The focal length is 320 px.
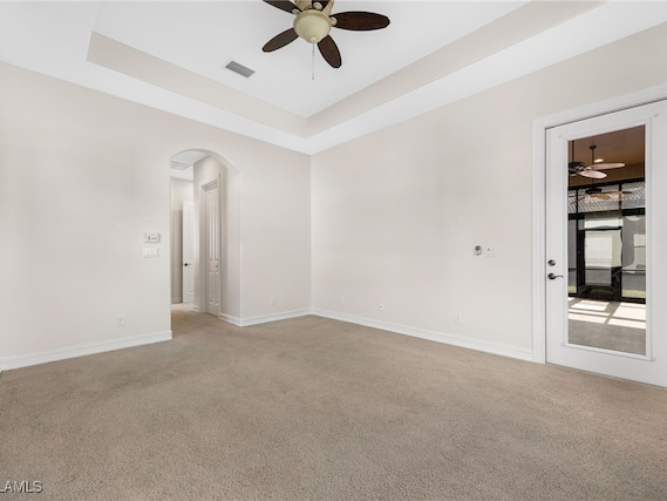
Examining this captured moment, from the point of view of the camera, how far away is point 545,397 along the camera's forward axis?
8.41ft

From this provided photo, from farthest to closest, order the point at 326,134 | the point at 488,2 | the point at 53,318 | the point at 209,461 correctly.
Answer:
the point at 326,134 > the point at 53,318 > the point at 488,2 > the point at 209,461

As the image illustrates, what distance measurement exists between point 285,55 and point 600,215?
3.70 m

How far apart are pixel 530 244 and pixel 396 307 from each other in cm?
198

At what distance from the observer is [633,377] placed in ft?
9.22

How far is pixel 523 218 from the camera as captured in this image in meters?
3.45

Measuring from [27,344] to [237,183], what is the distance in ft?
10.5

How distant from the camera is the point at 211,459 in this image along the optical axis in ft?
5.96

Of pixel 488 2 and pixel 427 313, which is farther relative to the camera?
pixel 427 313

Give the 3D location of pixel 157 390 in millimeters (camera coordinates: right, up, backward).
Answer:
(-1484, -1178, -2749)

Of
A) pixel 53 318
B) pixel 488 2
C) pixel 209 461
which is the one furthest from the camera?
pixel 53 318

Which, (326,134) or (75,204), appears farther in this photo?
(326,134)

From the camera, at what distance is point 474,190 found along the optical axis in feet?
12.6

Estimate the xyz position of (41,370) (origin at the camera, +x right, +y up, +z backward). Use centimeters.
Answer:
(-286, -117, -320)

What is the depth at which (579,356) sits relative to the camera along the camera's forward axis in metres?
3.11

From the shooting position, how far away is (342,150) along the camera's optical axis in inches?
218

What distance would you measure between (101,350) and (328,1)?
14.0 feet

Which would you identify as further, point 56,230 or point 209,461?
point 56,230

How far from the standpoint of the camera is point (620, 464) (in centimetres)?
175

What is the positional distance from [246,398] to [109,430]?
895 mm

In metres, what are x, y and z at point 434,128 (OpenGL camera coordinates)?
(1.33, 1.61, -4.25)

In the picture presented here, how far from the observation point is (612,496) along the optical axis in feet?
4.97

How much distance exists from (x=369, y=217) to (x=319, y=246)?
1295 millimetres
